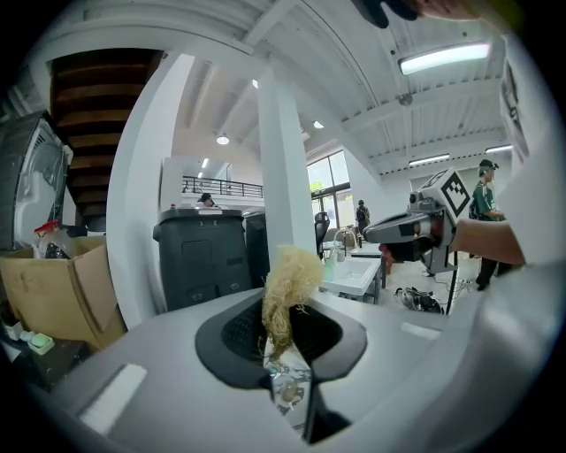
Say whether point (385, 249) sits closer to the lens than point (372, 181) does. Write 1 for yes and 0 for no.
1

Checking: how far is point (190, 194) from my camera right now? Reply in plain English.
Looking through the camera, point (190, 194) is about 4.79 m away.

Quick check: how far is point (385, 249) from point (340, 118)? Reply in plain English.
Between point (385, 249) and point (340, 118), the distance is 2.50 m.

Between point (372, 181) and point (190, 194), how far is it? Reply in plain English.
The straight-line distance between point (190, 194) and point (372, 181) is 7.29 m.

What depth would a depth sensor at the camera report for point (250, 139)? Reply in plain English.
The depth at point (250, 139) is 4.98 m.

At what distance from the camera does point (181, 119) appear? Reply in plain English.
Relative to the camera, point (181, 119) sits at a depth of 2.81 m.

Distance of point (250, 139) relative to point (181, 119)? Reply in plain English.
As the crow flies, point (181, 119) to point (250, 139) is 2.80 m.

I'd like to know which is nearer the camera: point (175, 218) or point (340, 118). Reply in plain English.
Comparing point (175, 218) and point (340, 118), the smaller distance from the camera belongs to point (175, 218).

